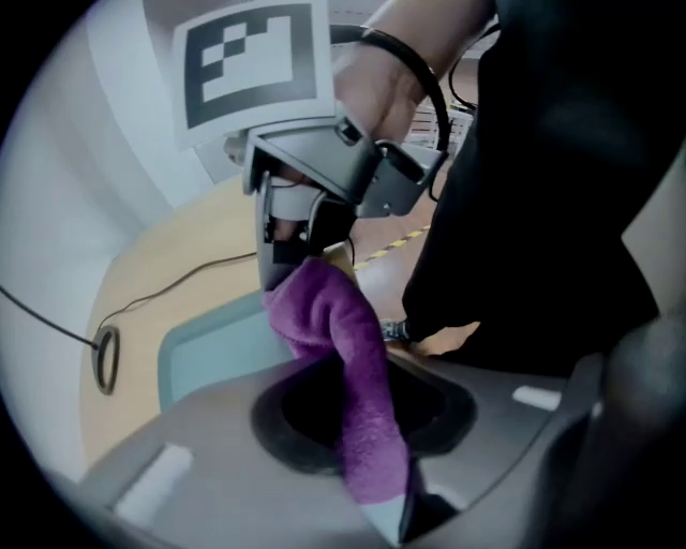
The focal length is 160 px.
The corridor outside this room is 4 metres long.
[request] What's the distance from my viewpoint to pixel [213, 266]? No need to be exact. Reply in plain English.
[reply] Roughly 18 centimeters from the viewpoint.
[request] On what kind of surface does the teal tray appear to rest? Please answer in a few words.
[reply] A light wood-coloured surface
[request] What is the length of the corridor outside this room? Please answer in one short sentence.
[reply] The corridor is 4 metres long.
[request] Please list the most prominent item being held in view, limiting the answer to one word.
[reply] Cloth
[request] Say whether the purple cloth near [343, 355] is located less than 7 centimeters from the camera that shot this. Write 1 for yes and 0 for no.
[reply] 0
[request] From the camera, how far is pixel [301, 305]? No need to be exact. Reply in plain English.
[reply] I'd say 11 centimeters.
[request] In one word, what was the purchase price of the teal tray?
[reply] Unknown
